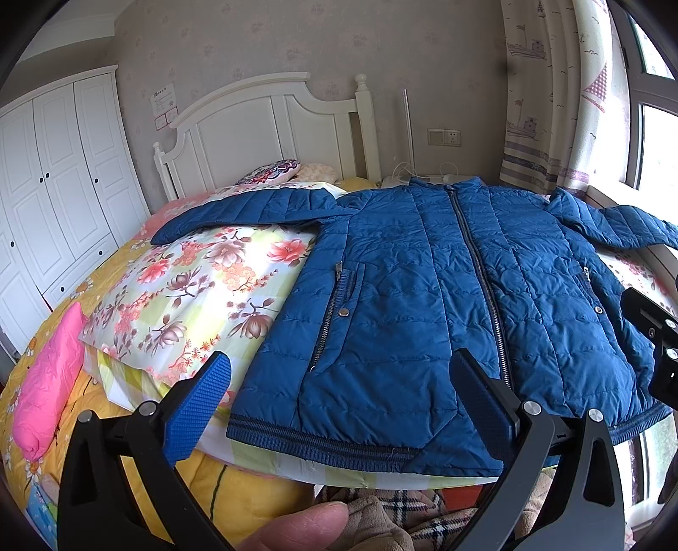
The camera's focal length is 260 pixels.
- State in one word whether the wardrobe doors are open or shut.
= Shut
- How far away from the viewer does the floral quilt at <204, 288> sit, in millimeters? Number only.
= 290
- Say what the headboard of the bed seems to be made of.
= White-painted wood
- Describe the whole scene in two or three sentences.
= A blue quilted jacket is spread out over a bed with floral bedding in a bedroom. A white headboard stands against a patterned wall, with a white wardrobe on the left and a curtained window on the right. Dark gripper fingers with blue pads reach in from the bottom of the view.
